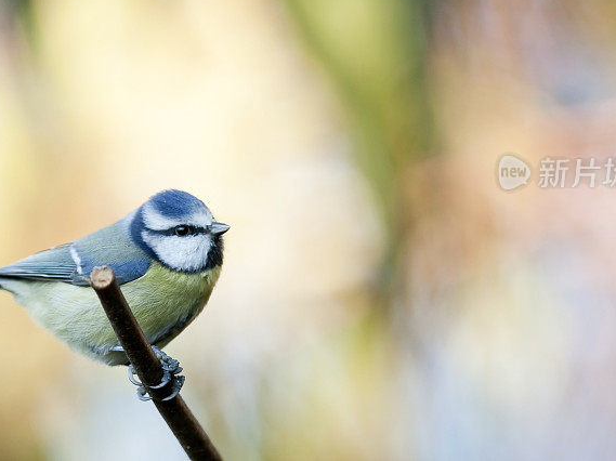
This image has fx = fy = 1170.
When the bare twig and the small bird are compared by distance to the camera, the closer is the bare twig.
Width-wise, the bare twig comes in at 0.8 cm.
